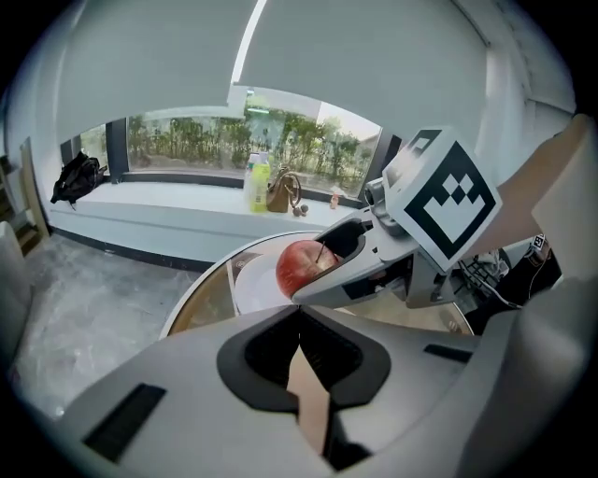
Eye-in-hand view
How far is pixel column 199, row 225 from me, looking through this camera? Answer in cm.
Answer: 51.5
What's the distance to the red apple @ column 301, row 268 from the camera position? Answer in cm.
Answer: 15.0
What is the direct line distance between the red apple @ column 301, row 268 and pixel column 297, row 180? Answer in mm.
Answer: 505
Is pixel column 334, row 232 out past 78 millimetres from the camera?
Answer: yes
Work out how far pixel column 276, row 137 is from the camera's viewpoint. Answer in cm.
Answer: 70.6
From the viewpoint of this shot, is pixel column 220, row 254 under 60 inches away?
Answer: yes
